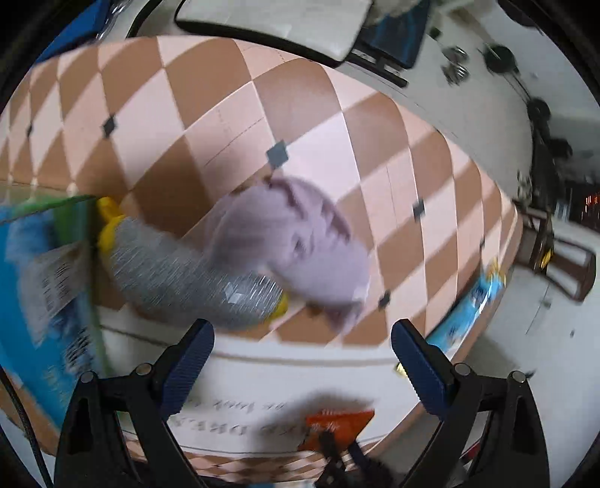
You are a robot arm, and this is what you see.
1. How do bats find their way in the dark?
Many bats make high-pitched calls and listen for the echoes.
2. What depth would a depth sensor at the camera report for the point at (488,204)?
173 millimeters
3. Now find how far the lilac cloth at (300,244) is from the point at (369,226).
66 millimeters
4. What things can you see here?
A crumpled lilac cloth, a grey item with yellow ends, some colourful packets, a patterned tabletop and a plastic chair are in view.
5. Work out how far the lilac cloth at (300,244) is from the camera's viewpoint.
104 millimeters
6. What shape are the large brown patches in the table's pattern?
Diamonds
7. Work out how far the point at (424,246) is from the camera's viewpoint.
166 millimeters
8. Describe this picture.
A gripper is held above a table with a diamond-patterned cover, on which a crumpled cloth and several other items are lying.
